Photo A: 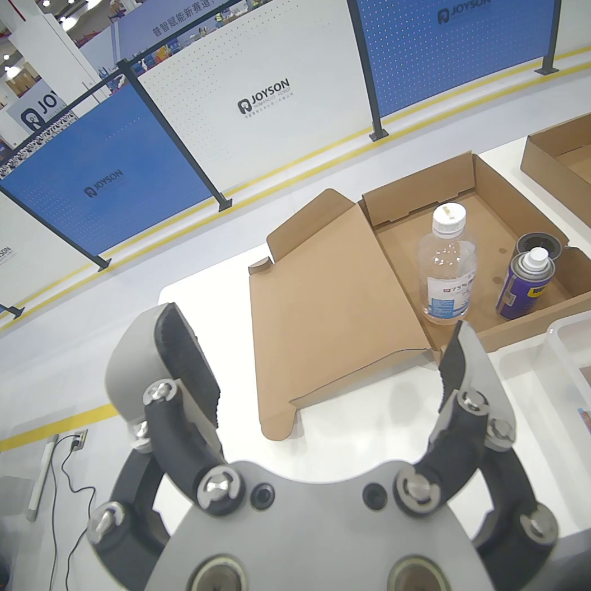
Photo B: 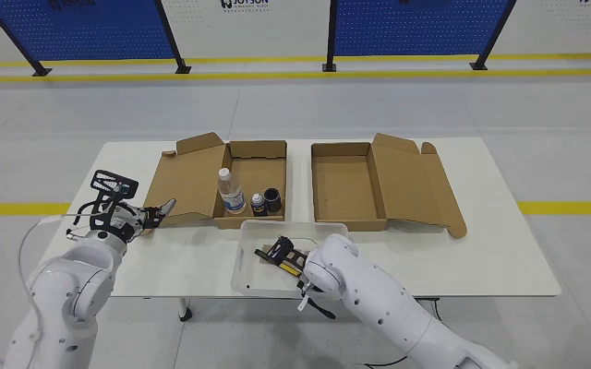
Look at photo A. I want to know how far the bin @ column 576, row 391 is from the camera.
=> Maybe 22.6 cm.
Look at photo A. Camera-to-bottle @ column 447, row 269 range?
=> I'd estimate 28.9 cm.
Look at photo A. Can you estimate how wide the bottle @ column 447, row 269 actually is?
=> Best guess: 6.2 cm.
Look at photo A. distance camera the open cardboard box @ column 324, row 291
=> About 44.4 cm.
